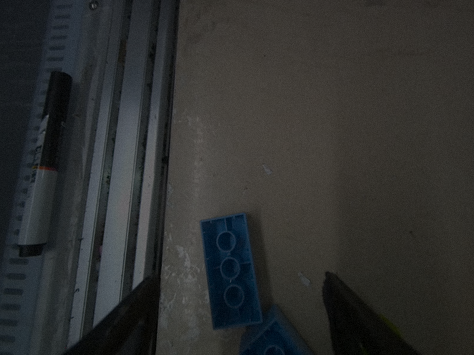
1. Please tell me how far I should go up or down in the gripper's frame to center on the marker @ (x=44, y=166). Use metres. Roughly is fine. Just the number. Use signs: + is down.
-0.02
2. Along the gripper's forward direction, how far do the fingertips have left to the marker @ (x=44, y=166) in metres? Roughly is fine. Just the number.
0.09
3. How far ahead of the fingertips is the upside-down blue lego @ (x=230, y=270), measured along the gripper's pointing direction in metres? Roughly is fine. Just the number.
0.03
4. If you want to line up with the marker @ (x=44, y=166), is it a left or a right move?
left
